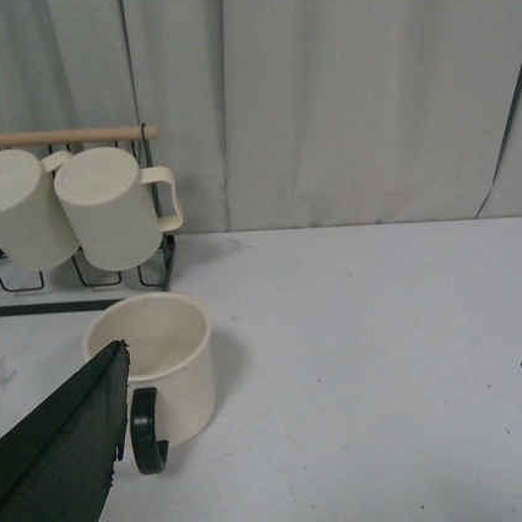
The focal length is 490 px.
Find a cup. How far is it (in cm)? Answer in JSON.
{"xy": [164, 329], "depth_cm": 41.7}
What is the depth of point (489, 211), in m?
0.659
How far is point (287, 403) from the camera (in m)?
0.410
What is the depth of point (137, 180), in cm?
43.5
